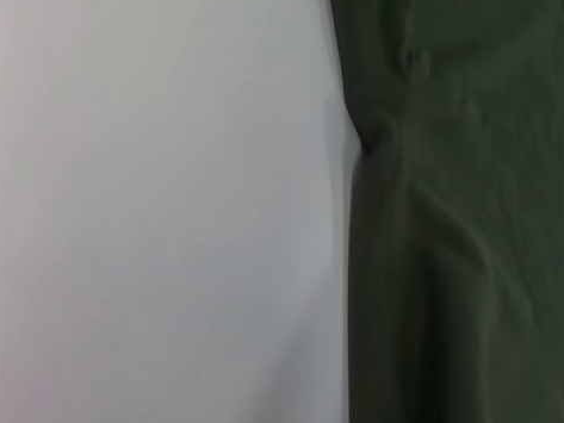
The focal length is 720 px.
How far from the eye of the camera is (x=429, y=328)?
0.25 m

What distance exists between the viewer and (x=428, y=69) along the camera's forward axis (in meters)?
0.32

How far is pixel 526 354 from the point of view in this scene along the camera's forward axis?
1.033 ft

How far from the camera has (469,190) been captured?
0.32 metres

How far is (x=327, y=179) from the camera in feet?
0.84

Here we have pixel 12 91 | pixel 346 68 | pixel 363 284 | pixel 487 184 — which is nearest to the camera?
pixel 12 91

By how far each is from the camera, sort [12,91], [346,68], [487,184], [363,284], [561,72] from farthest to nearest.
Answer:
[561,72], [487,184], [346,68], [363,284], [12,91]

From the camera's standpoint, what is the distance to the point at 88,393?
0.525 feet

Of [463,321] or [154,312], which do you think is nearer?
[154,312]

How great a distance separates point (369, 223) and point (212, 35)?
8.4cm

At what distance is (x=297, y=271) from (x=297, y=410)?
4.4 centimetres

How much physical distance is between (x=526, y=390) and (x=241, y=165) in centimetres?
16.7

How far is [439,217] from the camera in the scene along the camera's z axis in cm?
27.9

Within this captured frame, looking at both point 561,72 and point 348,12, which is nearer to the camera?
point 348,12

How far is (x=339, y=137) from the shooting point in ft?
0.90

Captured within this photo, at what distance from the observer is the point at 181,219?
0.20m

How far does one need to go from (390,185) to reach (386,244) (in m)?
0.03

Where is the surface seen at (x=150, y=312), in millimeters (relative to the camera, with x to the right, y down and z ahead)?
(-32, 25, 181)

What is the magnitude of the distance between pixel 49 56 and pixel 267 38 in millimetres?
94

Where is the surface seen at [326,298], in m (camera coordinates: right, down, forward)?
(0.014, 0.028, 0.233)

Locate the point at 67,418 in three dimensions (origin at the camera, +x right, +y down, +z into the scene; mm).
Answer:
(-45, 44, 155)

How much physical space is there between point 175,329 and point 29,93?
0.07 meters

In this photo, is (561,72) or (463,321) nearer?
(463,321)
